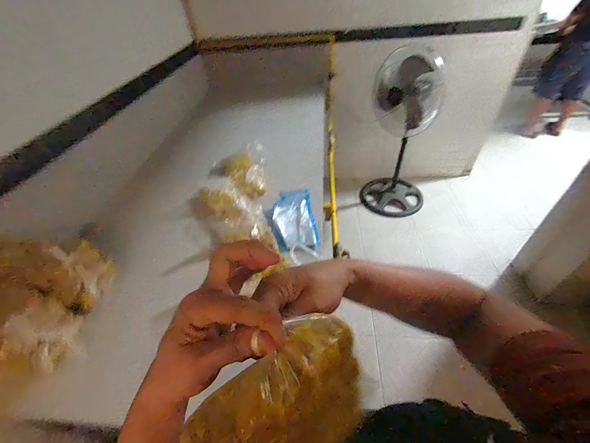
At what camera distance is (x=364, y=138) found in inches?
82.18

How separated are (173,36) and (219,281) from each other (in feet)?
4.71

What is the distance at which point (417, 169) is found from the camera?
6.087 feet

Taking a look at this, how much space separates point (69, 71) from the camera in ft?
3.05

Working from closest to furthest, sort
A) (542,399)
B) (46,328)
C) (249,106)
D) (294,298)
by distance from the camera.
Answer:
(294,298) → (542,399) → (46,328) → (249,106)

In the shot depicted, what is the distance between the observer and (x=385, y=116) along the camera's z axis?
1.86 metres

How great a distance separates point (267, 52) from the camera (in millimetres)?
1482

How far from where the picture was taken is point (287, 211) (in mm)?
904

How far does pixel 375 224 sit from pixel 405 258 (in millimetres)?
343

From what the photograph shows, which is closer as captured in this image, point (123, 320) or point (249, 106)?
point (123, 320)

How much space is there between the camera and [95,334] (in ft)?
2.22

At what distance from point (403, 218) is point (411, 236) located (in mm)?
147

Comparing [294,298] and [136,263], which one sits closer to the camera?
[294,298]

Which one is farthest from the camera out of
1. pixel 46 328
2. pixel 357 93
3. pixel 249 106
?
pixel 357 93

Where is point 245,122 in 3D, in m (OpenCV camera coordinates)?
(-0.268, -0.536, 1.449)

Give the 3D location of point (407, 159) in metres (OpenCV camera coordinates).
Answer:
(0.775, -0.427, 1.849)

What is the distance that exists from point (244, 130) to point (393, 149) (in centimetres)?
112.3

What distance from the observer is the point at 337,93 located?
6.768 ft

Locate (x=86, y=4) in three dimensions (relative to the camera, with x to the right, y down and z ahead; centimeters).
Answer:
(-71.5, -74.5, 91.7)

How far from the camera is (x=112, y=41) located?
1.01 metres

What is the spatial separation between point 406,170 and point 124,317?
1.85 m

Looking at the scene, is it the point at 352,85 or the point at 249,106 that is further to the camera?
the point at 352,85

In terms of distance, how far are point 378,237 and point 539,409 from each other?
1.93m
